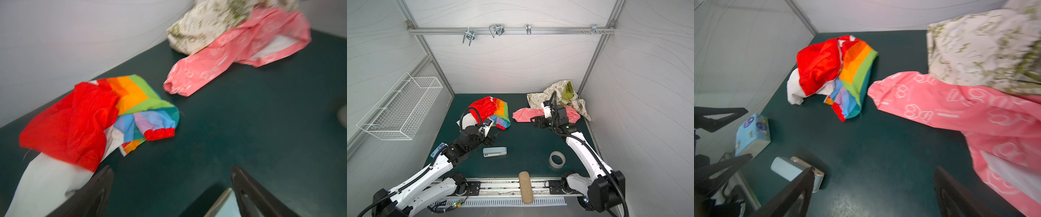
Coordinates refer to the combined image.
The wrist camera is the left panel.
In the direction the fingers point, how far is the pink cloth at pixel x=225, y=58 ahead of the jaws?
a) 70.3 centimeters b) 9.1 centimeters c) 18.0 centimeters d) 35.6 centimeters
d)

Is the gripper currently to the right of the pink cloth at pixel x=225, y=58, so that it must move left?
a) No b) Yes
a)

